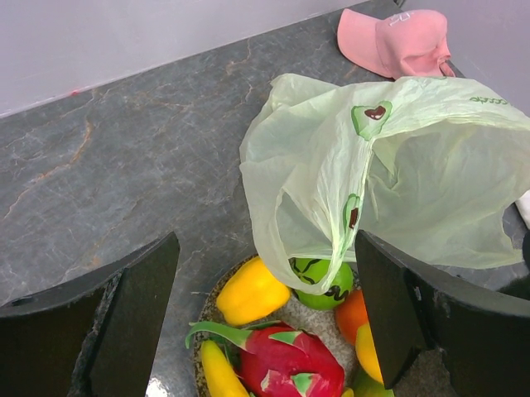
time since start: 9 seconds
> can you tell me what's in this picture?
a gripper is over a dark marbled surface with a thin whitish-green plastic bag, a pink cap, and a round holder of colorful fruit and veg, including what looks like a dragon fruit and a yellow pepper.
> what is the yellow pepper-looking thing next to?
it's next to a green round thing with dark markings, just above the pinkish-red dragon fruit.
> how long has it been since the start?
9 seconds
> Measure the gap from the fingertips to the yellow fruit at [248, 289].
approx. 9.9 in
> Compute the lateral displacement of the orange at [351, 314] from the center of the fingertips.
right: 4.2 in
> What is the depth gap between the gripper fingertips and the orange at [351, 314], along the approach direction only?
approx. 2.7 in
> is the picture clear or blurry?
mostly clear and evenly lit
